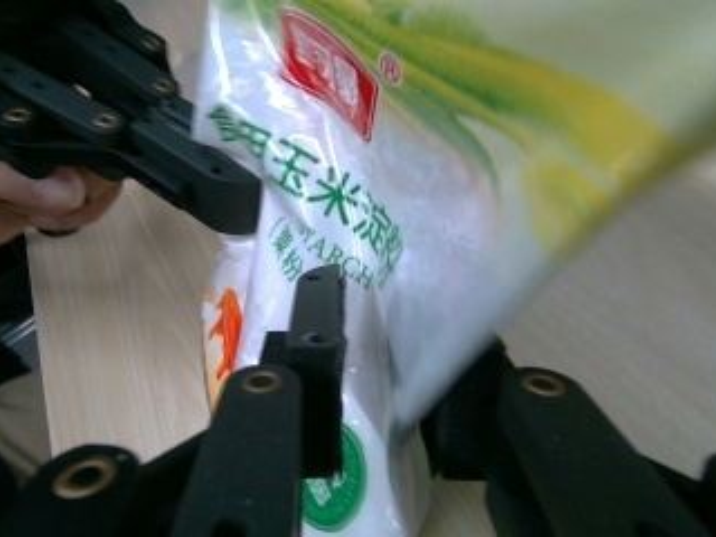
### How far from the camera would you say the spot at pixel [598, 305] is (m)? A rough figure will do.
From where the picture was taken, the spot at pixel [598, 305] is about 0.18 m away.

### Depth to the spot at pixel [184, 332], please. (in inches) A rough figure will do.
Measured from the camera, the spot at pixel [184, 332] is 9 in away.

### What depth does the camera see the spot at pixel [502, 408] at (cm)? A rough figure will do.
The range from the camera to the spot at pixel [502, 408] is 7 cm.

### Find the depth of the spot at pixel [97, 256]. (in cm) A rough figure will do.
The camera is separated from the spot at pixel [97, 256] by 28 cm.

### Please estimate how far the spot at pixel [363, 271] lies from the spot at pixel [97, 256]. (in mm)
The spot at pixel [97, 256] lies at a distance from the spot at pixel [363, 271] of about 243 mm.

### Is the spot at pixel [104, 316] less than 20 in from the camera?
Yes.

